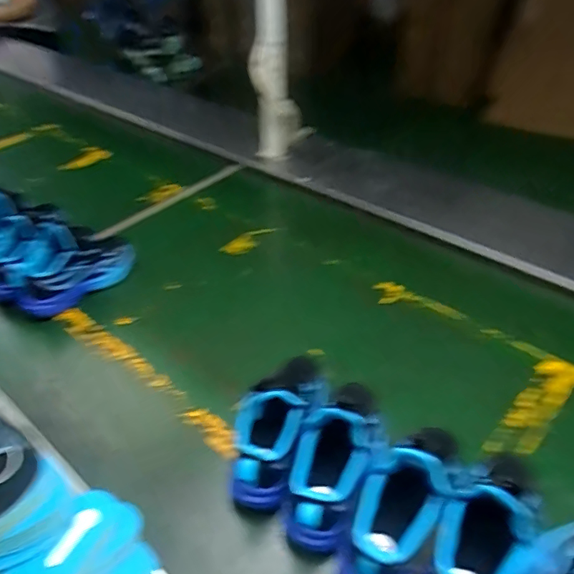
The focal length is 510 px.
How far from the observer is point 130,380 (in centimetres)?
74.9

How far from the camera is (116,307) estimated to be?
876mm

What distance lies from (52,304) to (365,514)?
625 mm

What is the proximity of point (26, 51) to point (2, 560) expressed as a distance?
196.7 cm

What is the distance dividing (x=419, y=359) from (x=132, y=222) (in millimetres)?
676

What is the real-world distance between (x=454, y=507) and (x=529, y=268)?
557 millimetres

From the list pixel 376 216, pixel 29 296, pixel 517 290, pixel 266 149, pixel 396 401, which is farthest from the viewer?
pixel 266 149

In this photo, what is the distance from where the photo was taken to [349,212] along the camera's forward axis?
3.569 feet

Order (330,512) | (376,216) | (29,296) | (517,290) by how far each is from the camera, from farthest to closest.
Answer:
(376,216)
(517,290)
(29,296)
(330,512)

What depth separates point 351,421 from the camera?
21.48 inches

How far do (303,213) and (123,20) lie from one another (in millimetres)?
1931

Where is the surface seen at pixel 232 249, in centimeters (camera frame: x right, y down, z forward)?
(-11.0, -7.4, 101.8)

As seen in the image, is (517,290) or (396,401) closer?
(396,401)

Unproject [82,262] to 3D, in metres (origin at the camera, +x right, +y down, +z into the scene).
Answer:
(-0.359, -0.043, 0.870)

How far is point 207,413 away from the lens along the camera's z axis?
71.5 centimetres

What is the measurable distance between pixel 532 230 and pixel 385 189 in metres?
0.29

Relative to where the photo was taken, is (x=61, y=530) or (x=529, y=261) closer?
(x=61, y=530)

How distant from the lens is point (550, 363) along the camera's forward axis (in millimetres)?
795

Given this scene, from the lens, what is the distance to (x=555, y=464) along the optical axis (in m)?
0.66

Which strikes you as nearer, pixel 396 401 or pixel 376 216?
pixel 396 401

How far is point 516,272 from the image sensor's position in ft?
3.10

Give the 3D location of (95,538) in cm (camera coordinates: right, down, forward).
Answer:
(-18.7, 24.5, 46.4)

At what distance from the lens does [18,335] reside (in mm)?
843
